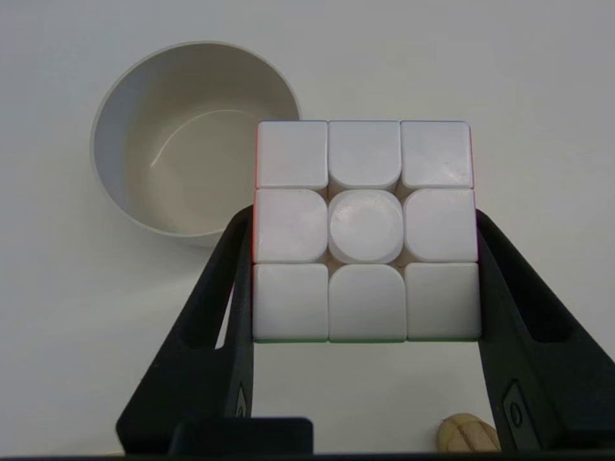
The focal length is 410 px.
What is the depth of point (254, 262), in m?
0.109
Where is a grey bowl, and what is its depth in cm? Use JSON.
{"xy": [183, 141], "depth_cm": 27.8}
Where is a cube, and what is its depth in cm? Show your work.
Pixel: (365, 230)
Endpoints: (328, 226), (403, 226)
Apparent size = 403 - 328 = 75 px
True size ~ 2.0 cm
Distance = focal length * true size / apparent size = 410 * 2.0 / 75 = 10.9 cm
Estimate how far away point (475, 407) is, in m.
0.239
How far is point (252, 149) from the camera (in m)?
0.276
